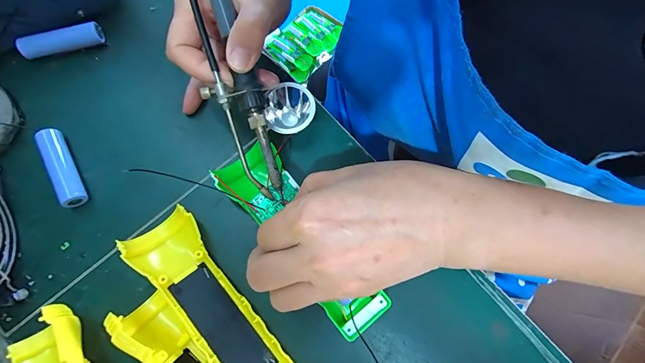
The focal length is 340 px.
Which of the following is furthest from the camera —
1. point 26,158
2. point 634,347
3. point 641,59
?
point 634,347

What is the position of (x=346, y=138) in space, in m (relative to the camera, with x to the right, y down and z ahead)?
(0.021, -0.038, 0.295)

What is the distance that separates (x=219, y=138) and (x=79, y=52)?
0.517 ft

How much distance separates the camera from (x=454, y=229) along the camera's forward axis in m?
0.173

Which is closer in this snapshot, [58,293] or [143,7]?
[58,293]

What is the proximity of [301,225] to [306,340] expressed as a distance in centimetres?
11.5

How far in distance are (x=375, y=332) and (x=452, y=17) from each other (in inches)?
8.53

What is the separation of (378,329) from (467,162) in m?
0.149

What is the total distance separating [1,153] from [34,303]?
12.7 centimetres

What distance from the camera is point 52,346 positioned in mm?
236

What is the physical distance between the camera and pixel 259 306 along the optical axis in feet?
0.799

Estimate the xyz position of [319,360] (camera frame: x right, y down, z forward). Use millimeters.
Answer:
(-2, 127, 240)

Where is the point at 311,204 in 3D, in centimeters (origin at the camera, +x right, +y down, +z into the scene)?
(-0.6, 1.2, 17.4)

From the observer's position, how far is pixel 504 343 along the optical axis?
257 millimetres

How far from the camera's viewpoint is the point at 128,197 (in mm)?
279

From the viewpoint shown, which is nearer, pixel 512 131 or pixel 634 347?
pixel 512 131

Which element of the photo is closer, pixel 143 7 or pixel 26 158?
pixel 26 158

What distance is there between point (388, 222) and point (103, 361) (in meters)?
0.230

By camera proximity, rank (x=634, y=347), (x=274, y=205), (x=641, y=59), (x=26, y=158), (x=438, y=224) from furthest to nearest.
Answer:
(x=634, y=347)
(x=26, y=158)
(x=274, y=205)
(x=438, y=224)
(x=641, y=59)

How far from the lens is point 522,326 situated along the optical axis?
258mm

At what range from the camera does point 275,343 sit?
23.8 centimetres

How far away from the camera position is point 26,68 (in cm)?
30.3

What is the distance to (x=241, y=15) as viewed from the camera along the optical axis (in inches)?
8.79
